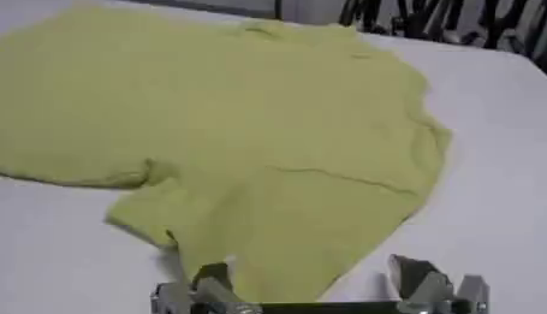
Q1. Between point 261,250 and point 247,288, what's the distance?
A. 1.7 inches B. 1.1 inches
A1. B.

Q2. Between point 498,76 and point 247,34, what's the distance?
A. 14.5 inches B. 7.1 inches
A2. A.

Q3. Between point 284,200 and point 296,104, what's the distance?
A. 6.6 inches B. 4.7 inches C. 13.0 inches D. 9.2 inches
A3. A.

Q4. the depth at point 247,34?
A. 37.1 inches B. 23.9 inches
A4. B.

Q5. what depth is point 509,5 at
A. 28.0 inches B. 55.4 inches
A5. B.

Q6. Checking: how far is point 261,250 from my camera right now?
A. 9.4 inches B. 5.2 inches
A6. A.

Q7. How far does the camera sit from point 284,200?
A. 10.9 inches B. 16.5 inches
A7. A.

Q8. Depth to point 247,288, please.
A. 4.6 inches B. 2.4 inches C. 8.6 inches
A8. C.

